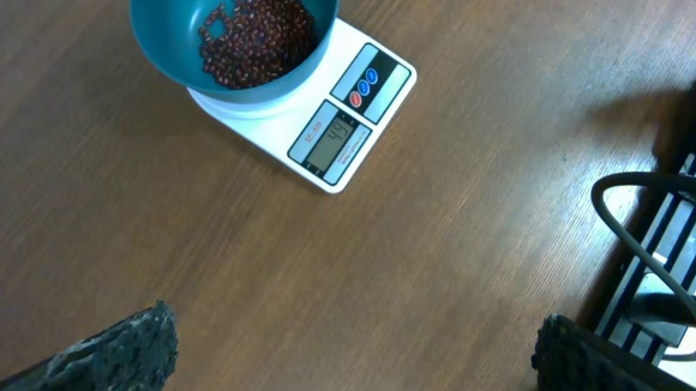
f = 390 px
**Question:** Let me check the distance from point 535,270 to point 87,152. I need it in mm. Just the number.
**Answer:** 463

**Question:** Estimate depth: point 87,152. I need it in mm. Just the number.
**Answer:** 406

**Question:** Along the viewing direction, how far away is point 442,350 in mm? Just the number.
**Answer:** 356

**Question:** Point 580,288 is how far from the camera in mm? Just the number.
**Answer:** 361

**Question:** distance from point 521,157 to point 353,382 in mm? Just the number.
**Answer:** 271

